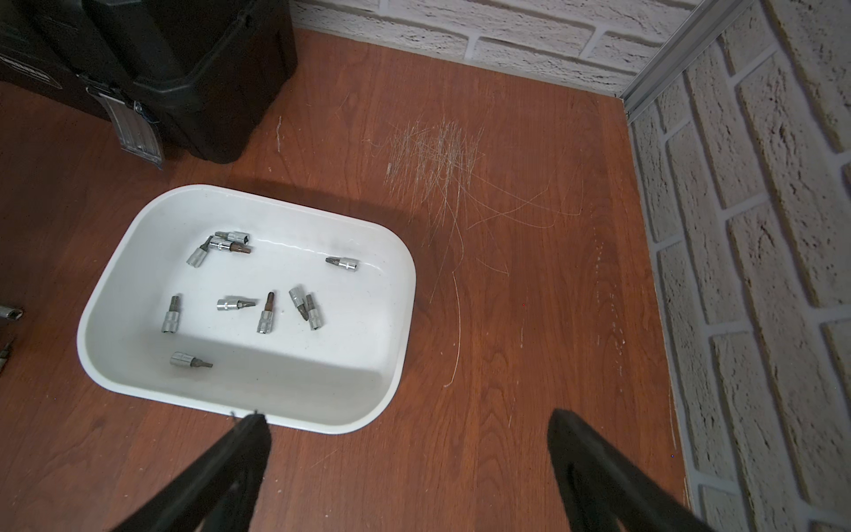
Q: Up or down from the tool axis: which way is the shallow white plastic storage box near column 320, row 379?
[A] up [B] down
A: [B] down
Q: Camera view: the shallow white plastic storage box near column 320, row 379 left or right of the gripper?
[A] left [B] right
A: [A] left
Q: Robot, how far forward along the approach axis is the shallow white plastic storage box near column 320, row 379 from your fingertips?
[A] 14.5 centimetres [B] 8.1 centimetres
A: [A] 14.5 centimetres
